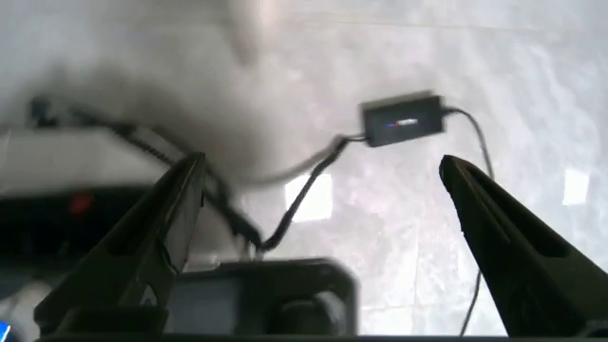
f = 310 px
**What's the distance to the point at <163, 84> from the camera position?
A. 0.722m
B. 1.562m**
A

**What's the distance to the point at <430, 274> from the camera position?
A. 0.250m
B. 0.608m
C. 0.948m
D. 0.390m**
C

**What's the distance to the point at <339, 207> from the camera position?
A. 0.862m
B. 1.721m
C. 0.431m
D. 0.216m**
A

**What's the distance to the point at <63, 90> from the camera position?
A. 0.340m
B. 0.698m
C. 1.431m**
B

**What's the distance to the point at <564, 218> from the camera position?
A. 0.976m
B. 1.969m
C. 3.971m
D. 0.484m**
A

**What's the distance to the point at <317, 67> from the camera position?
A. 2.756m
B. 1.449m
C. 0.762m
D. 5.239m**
C

